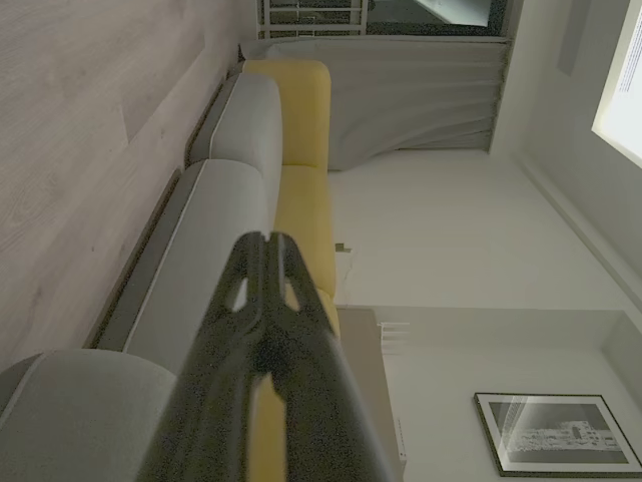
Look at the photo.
From the camera, how far is pixel (225,203)? [m]
1.61
At what distance from the camera does pixel (441,156) appear? [m]
4.28
From the camera, how far is pixel (638,276)? [m]
2.99
